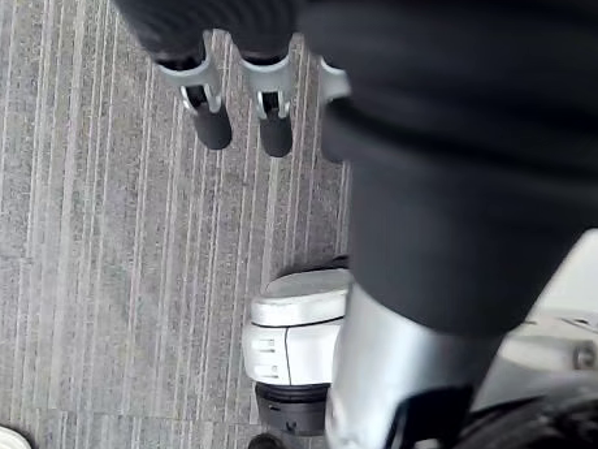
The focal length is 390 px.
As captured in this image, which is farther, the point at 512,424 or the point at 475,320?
the point at 512,424

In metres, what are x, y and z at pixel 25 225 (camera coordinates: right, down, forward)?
(-0.427, 0.000, 0.659)

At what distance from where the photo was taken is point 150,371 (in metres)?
0.669

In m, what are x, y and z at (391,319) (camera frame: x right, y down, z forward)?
(0.016, 0.016, 0.066)

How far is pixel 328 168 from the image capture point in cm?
64.5

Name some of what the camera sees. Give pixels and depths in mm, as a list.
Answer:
- grey floor [63, 216]: 657 mm

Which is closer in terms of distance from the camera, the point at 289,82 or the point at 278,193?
the point at 289,82

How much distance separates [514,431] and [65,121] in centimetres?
72.1

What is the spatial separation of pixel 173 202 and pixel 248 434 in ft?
1.301

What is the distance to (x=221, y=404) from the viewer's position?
2.199 feet

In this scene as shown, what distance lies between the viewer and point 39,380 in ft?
2.206

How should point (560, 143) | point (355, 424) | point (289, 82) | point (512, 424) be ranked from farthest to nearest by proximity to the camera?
point (289, 82), point (512, 424), point (355, 424), point (560, 143)

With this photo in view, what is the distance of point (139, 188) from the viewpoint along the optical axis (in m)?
0.652

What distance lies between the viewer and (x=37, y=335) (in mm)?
668

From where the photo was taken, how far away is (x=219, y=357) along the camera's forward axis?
66.5 cm

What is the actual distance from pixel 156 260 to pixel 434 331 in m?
0.646

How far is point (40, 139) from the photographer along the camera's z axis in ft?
2.134

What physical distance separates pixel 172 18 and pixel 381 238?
0.060 m
